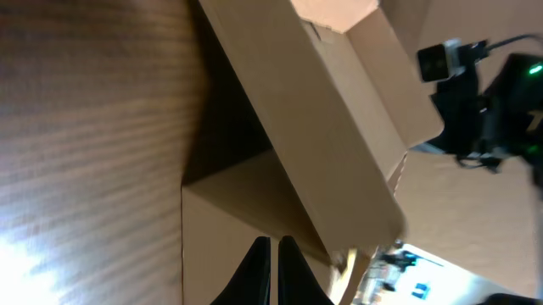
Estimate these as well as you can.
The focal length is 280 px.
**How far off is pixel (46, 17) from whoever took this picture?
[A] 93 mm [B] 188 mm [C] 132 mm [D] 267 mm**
[A] 93 mm

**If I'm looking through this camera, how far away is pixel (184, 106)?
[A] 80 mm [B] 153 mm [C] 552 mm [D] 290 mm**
[B] 153 mm

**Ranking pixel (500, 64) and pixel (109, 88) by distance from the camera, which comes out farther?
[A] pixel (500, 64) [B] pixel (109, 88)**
[A] pixel (500, 64)

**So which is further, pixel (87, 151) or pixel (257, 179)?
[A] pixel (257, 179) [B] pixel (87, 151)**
[A] pixel (257, 179)

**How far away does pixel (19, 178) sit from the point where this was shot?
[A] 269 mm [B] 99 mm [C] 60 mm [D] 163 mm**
[B] 99 mm

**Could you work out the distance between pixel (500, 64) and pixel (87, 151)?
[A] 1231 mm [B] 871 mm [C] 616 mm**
[B] 871 mm

